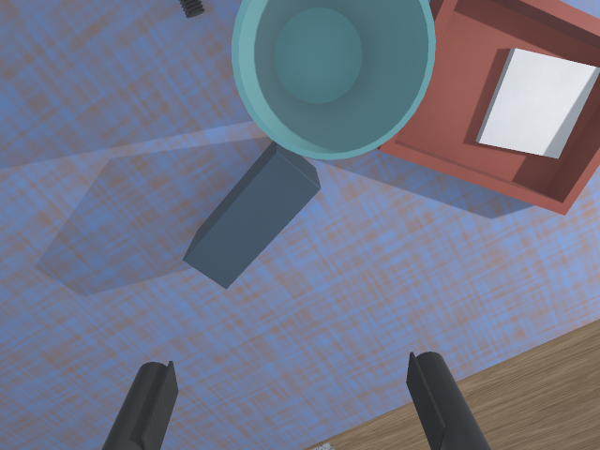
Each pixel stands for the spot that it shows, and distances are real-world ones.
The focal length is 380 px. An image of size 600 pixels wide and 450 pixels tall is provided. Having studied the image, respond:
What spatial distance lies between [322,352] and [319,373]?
0.03 meters

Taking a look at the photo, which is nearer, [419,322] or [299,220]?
[299,220]

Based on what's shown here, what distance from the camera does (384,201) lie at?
0.28 m

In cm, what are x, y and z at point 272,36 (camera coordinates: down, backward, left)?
(-10.6, -21.4, 1.6)

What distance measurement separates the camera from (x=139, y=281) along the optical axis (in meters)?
0.30

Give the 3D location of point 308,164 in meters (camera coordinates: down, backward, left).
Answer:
(-0.041, -0.259, -0.006)

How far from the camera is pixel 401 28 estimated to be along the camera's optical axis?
17.8cm

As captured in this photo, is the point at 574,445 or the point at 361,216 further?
the point at 574,445

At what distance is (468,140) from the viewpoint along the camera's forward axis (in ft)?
0.86

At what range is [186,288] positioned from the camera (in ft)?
1.00

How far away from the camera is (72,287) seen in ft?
0.99

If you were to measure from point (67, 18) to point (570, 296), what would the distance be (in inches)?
16.62

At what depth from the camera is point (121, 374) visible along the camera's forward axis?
341 mm

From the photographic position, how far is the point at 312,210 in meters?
0.28

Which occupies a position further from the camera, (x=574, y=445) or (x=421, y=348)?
(x=574, y=445)

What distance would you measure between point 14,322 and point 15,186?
12.2cm

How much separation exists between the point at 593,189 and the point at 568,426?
2.01 m
